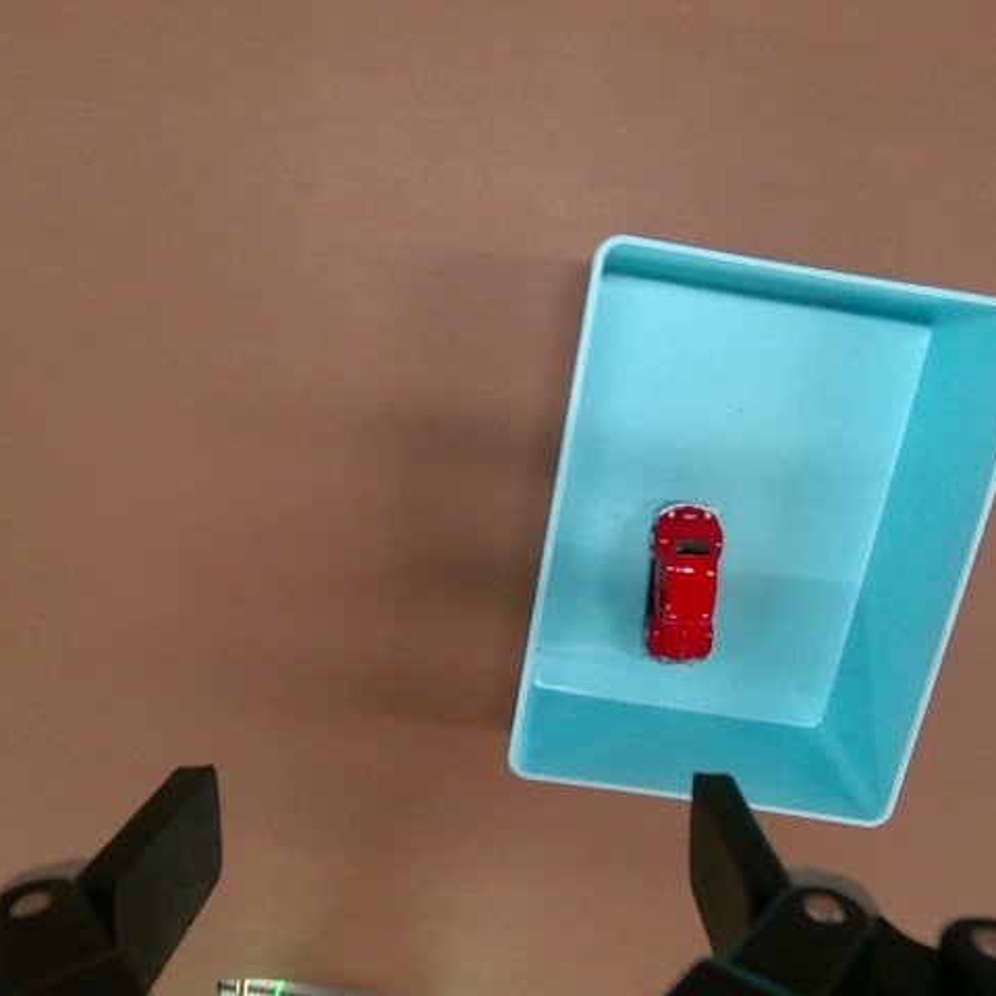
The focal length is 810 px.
The span of the car seen at x=687, y=530 from edge to edge is 1.7 inches.
The physical length of the car seen at x=687, y=530 comes to roughly 4.1 inches.
From the blue box seen at x=839, y=409 to the car seen at x=687, y=530 it is 5.1 inches.
